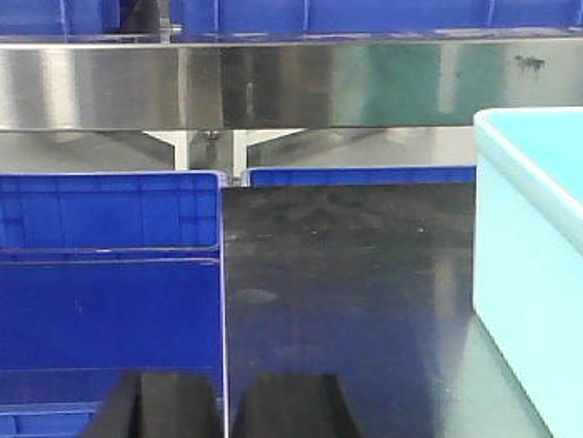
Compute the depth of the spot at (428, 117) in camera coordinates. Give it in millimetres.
589
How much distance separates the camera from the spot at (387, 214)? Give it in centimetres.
54.8
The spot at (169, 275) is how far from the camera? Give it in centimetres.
95.6
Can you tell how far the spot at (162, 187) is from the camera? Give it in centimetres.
118.2
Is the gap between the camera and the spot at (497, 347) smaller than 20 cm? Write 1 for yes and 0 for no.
0
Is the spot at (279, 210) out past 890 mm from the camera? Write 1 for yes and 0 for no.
0
